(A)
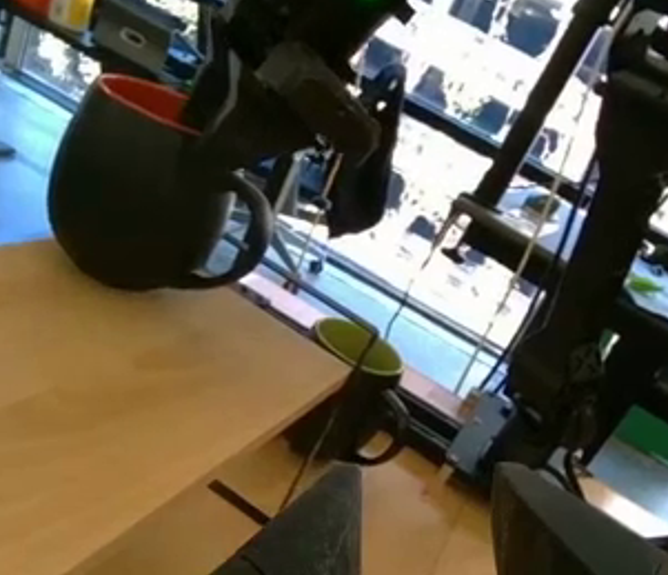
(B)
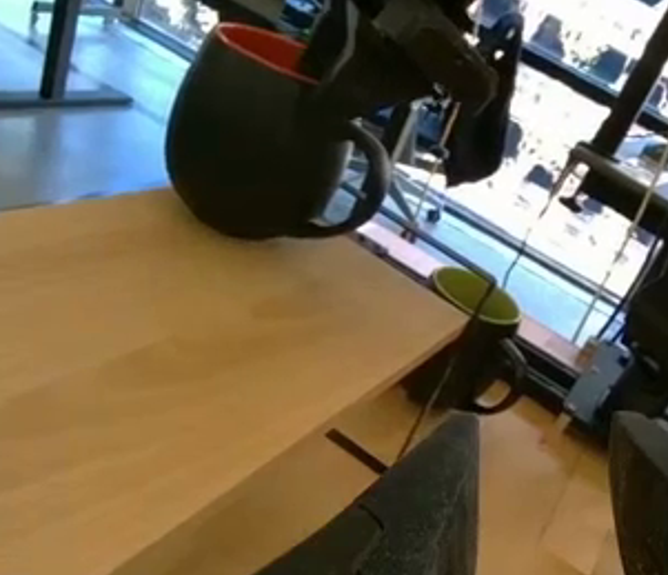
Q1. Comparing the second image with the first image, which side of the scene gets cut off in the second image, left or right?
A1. right

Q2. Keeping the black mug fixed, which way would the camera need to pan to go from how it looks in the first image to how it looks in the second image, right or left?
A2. left

